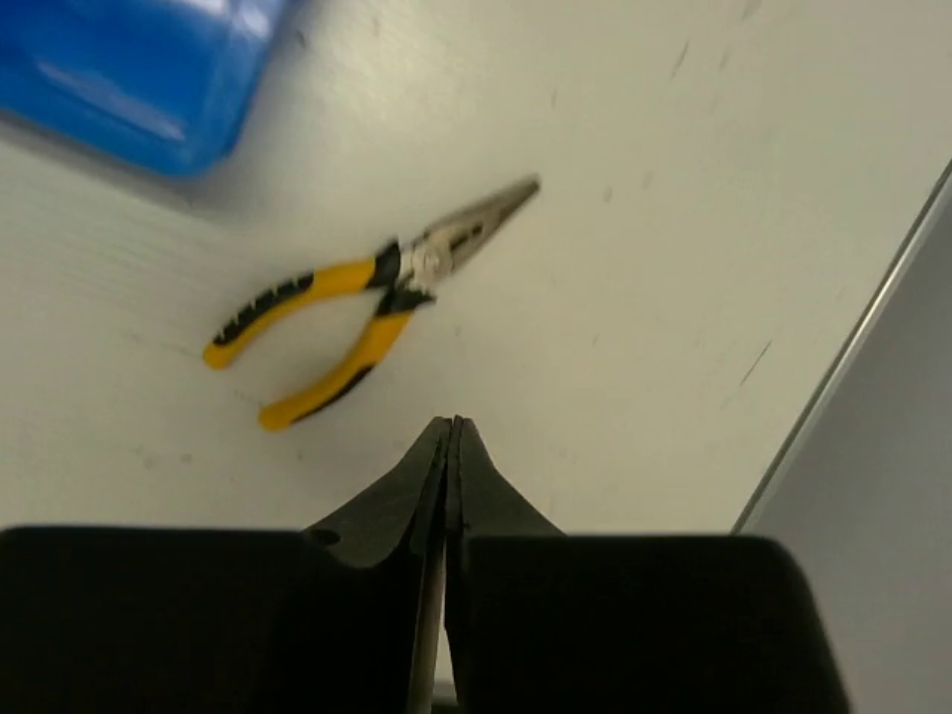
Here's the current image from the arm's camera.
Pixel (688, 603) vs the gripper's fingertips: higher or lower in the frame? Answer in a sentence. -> In the frame, pixel (688, 603) appears lower than the gripper's fingertips.
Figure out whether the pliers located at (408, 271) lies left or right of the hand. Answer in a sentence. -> In this image, the pliers located at (408, 271) sit on the gripper's left.
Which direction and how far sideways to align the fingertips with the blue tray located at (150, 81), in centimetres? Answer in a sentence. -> With respect to the gripper tips, the lateral displacement of the blue tray located at (150, 81) is 11.3 centimetres left.
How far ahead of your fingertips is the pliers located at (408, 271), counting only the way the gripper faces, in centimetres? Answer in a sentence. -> The remaining forward travel before the fingers are even with the pliers located at (408, 271) is 11.5 centimetres.
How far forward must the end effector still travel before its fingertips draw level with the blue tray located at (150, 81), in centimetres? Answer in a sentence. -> Looking down the gripper's axis, the fingertips are behind the blue tray located at (150, 81) by 13.0 centimetres.
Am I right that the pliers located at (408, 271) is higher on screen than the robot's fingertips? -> Yes.
